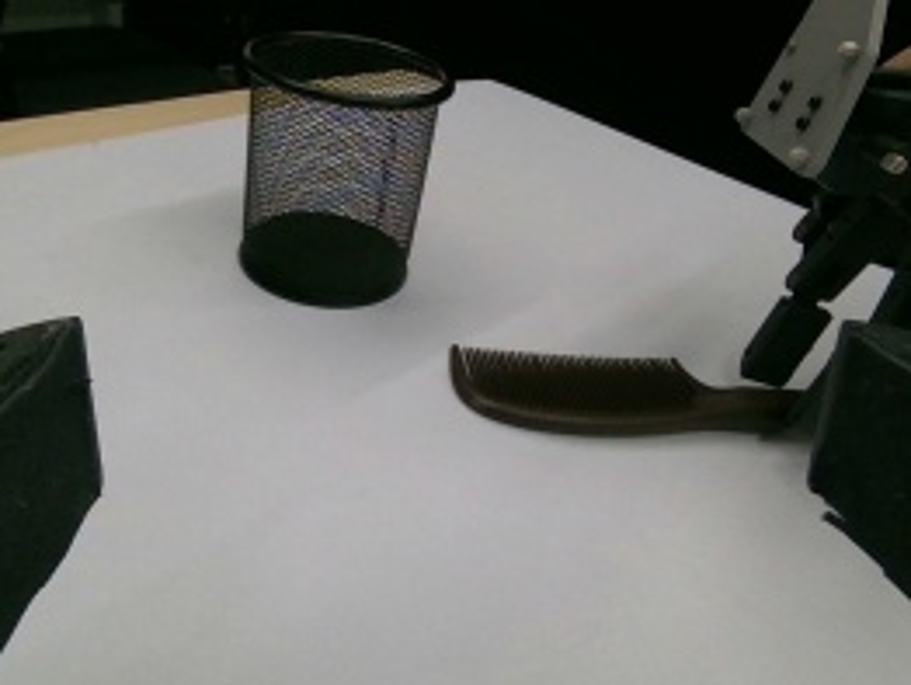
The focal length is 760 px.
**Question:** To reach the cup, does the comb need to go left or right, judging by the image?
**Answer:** left

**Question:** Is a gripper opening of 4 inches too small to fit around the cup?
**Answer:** No

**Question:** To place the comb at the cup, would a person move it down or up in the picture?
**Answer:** up

